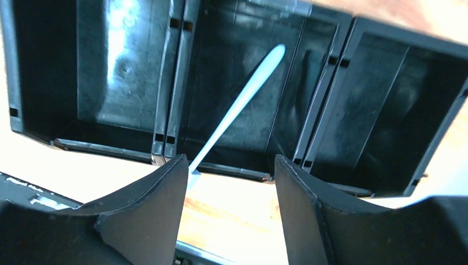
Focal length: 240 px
From the fingertips, the nearer of the organizer near column 170, row 82 and the toothbrush near column 243, row 99 is the organizer.
